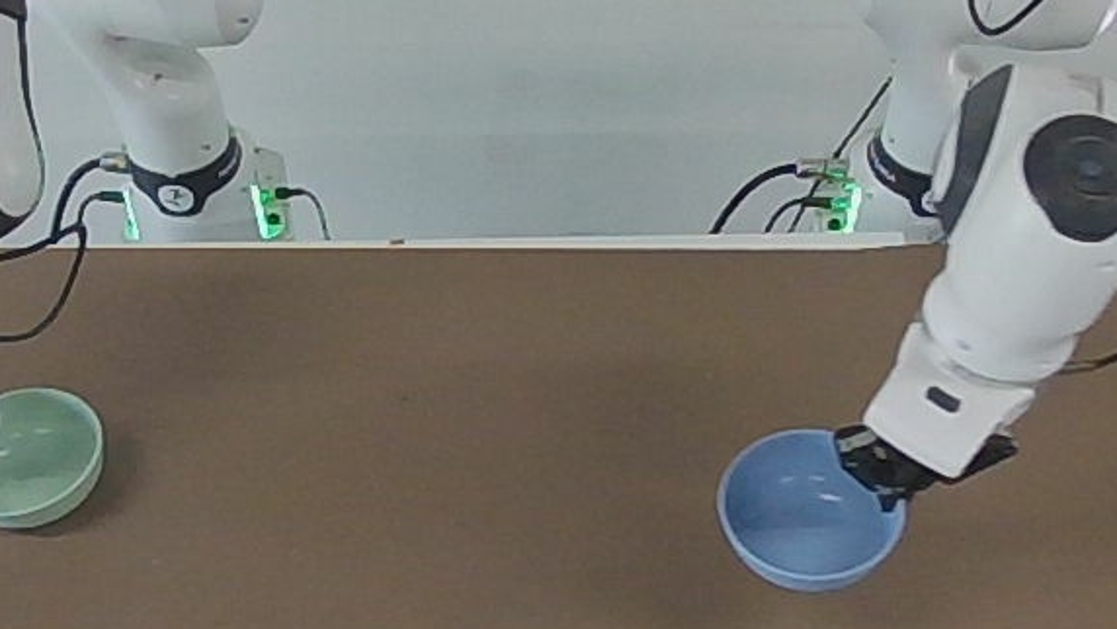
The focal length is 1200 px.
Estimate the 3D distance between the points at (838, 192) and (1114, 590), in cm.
62.4
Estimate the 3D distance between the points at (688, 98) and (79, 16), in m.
0.997
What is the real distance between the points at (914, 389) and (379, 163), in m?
1.410
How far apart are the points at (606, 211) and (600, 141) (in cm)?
14.2
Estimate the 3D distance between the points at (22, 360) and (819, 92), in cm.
125.8
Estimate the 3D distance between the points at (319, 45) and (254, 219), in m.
0.522
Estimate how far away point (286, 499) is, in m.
1.060
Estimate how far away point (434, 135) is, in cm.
189.8
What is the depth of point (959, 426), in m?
0.691
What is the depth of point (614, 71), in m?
1.819
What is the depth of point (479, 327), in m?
1.183
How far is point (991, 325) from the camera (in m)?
0.653
